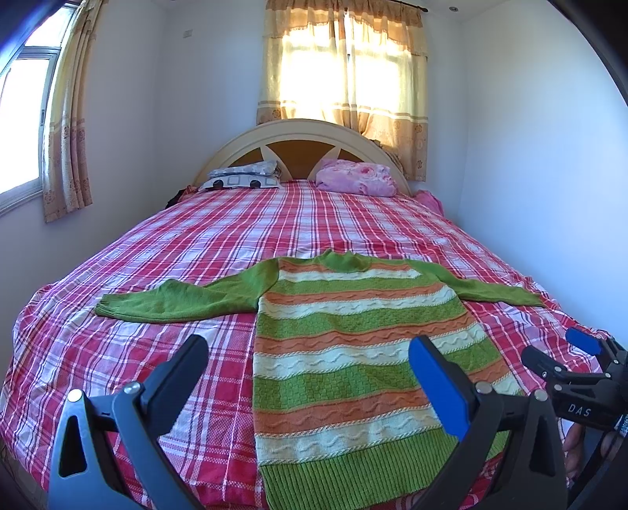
1. What's the camera-distance offset of the spot at pixel (x=312, y=243) beyond the bed at (x=118, y=353) (centimetres)? Format: JSON
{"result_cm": 41.4}
2. What's the camera-distance offset of the spot at pixel (x=475, y=237) beyond the spot at pixel (x=332, y=467) (centimetres)? Format: JSON
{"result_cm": 162.2}
3. What's the camera-distance offset of the spot at pixel (x=475, y=368) beyond the spot at pixel (x=328, y=414) (centimetres)? Format: JSON
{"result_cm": 4.0}
